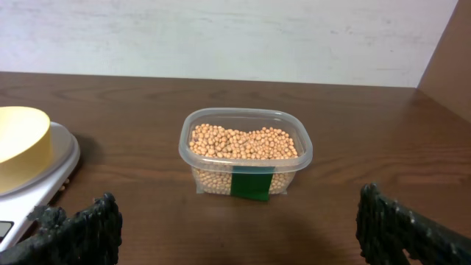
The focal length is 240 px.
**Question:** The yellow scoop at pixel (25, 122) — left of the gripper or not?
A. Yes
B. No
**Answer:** A

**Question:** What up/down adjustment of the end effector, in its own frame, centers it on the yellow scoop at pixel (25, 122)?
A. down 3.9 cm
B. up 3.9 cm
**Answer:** A

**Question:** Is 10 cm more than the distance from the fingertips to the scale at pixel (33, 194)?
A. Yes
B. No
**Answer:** B

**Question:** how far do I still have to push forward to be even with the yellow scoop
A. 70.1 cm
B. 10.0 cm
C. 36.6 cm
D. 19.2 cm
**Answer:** D

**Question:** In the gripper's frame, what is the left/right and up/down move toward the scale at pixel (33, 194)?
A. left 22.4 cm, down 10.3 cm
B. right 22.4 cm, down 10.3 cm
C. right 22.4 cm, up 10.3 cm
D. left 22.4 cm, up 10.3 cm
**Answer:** A

